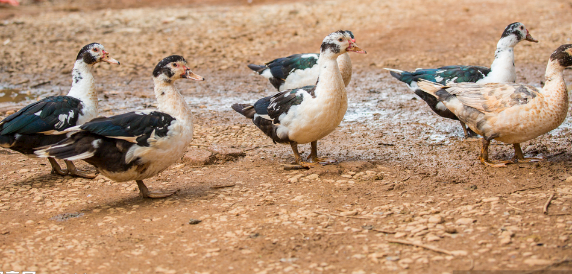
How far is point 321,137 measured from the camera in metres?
5.10

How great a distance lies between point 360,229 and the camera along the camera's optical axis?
3.68 metres

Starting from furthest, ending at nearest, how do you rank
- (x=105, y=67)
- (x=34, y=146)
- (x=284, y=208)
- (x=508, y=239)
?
(x=105, y=67)
(x=34, y=146)
(x=284, y=208)
(x=508, y=239)

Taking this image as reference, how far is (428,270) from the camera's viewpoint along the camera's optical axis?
10.1 ft

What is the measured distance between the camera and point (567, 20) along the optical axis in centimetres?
1069

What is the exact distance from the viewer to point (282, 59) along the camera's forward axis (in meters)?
7.15

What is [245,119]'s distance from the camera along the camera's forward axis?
7.03m

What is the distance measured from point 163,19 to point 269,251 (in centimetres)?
1064

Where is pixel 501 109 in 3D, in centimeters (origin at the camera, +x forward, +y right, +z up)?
(468, 210, 27)

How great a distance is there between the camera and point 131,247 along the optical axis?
3594mm

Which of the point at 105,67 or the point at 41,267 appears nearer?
the point at 41,267

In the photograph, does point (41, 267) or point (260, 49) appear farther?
point (260, 49)

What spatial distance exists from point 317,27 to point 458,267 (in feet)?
29.5

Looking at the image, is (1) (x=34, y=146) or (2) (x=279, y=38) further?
(2) (x=279, y=38)

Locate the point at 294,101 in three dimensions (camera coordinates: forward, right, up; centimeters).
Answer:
(499, 9, 37)

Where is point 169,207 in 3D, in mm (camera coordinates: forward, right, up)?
(4275, -1033, -629)

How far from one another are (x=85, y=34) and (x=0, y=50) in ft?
6.04

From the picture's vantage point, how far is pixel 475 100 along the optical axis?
4937 mm

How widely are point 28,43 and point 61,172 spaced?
7088 mm

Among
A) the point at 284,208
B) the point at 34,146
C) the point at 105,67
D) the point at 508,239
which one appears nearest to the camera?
the point at 508,239

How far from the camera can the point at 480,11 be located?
1184cm

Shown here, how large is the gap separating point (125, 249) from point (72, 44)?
843 centimetres

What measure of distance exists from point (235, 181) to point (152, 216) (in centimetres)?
101
